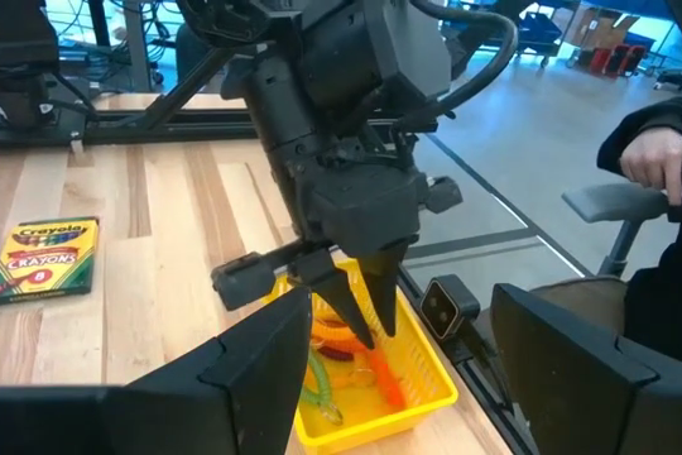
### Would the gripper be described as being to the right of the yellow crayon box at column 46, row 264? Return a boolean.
true

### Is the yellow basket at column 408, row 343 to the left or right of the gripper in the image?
right

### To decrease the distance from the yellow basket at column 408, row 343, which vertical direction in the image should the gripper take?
down

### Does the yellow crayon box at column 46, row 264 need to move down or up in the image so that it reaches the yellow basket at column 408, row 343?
down

